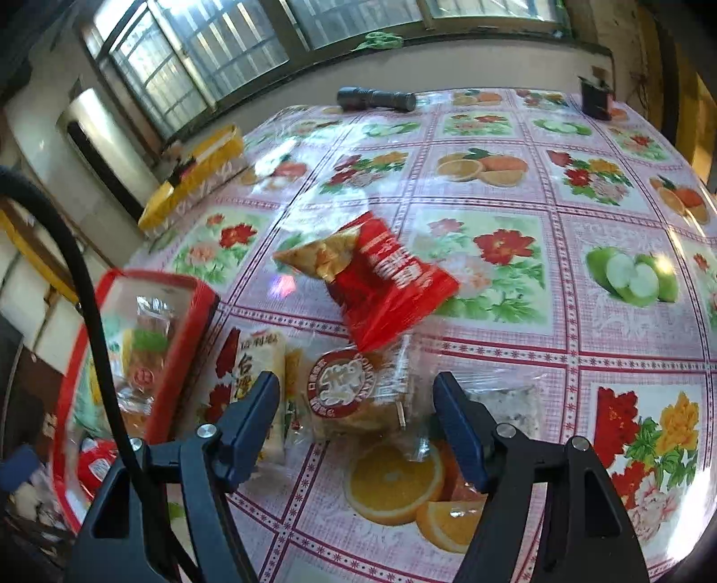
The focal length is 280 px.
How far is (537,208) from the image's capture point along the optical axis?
16.2 centimetres

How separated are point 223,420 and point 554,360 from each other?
0.145 m

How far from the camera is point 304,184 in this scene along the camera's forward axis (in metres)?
0.278

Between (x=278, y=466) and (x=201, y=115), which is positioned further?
(x=201, y=115)

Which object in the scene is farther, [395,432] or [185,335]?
[185,335]

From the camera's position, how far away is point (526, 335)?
0.394 feet

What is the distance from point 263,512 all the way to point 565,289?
0.208m

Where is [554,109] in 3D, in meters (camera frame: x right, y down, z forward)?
(0.288, -0.280, 0.244)

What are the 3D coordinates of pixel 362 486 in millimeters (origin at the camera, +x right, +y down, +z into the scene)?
(3, 85, 108)

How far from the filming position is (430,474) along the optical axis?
10.2 centimetres

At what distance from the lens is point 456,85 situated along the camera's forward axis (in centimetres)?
74.6

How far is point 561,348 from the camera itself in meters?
0.109

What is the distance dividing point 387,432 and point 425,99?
483mm

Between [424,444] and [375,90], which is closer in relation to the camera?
[424,444]

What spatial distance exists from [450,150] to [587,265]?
0.606ft

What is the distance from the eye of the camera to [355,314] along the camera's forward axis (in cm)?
12.3

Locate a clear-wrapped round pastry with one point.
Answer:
(354,394)

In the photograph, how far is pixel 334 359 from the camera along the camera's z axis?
0.395 ft
